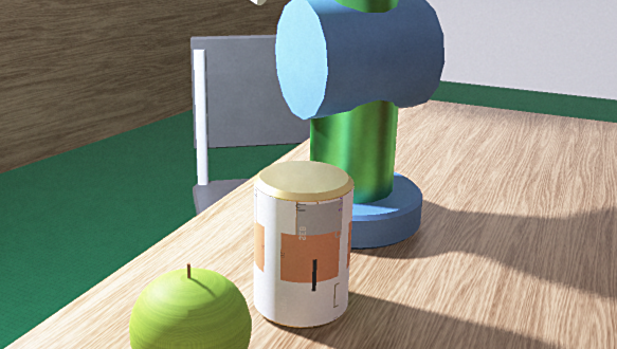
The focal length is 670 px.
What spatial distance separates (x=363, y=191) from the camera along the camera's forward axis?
635 mm

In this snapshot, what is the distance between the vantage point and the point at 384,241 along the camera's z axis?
62.5 cm

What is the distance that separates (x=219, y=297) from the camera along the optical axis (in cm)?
41.5

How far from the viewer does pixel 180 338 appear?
398mm

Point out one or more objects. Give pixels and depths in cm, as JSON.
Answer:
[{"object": "can", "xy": [302, 242], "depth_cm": 47.3}]

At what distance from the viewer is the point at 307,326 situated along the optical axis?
49.8cm

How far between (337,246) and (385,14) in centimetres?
22.2

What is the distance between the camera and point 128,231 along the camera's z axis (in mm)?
2517

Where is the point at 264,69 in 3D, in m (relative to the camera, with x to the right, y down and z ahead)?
(-0.114, -0.270, 1.699)

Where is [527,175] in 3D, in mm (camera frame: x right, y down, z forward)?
(263, 0, 820)

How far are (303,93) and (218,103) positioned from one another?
112.6 cm

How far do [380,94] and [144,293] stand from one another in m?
0.283

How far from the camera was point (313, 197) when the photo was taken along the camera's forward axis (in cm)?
46.3

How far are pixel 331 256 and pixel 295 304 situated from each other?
0.045 meters

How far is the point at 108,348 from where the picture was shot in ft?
1.549
